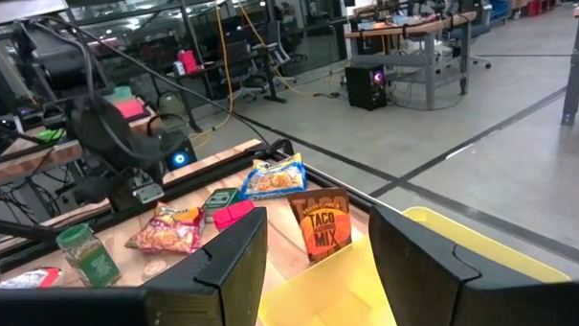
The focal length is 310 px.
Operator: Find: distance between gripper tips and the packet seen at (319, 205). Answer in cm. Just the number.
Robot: 30.5
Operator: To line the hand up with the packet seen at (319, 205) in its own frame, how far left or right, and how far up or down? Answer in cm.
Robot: 2.1 to the right, 13.3 down
